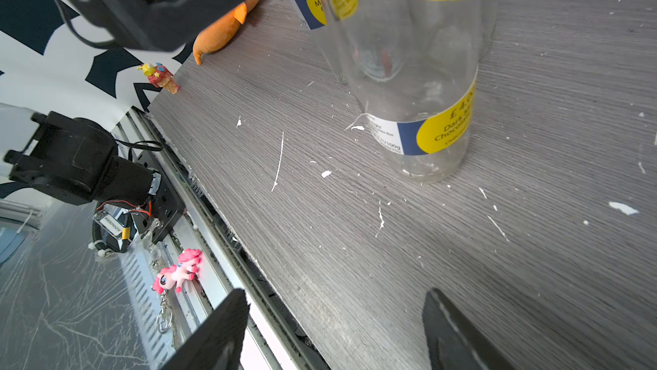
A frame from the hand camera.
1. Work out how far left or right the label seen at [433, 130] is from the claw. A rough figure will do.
It comes to 54 millimetres to the right.
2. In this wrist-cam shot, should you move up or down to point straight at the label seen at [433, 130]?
I'd say up.
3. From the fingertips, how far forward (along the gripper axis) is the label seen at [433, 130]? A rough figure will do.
The label seen at [433, 130] is 77 millimetres ahead.
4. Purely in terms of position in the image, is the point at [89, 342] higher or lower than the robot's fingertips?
In the image, the point at [89, 342] appears lower than the robot's fingertips.
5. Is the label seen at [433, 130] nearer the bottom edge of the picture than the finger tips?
No.
